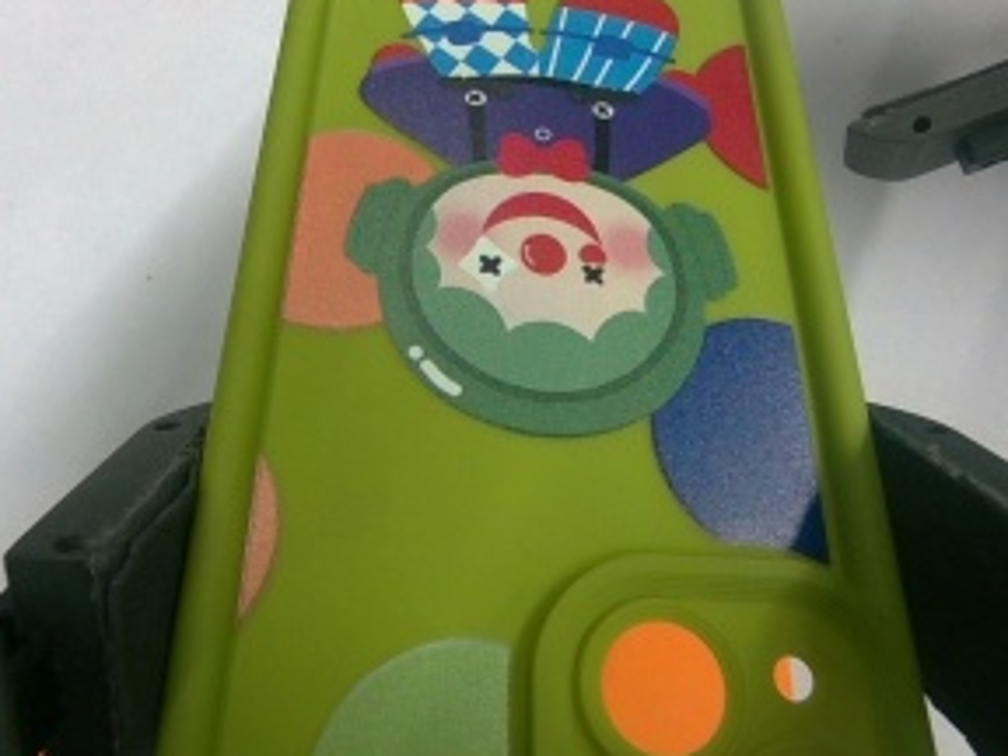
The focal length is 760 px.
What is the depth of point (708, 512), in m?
0.08
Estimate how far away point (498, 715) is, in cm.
6.8
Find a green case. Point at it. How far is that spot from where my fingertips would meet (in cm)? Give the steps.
Where the fingertips would meet: at (534, 446), depth ≈ 11.4 cm
Green case: at (544, 603), depth ≈ 7.2 cm
Ahead = object depth - fingertip depth = 7.2 - 11.4 = -4.2 cm
Right of the fingertips ≈ -0.2 cm
Down from the fingertips ≈ 1.2 cm
Total distance = sqrt(ahead^2 + right^2 + down^2) = sqrt((-4.2)^2 + (-0.2)^2 + 1.2^2) = 4.4 cm
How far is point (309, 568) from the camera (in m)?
0.07
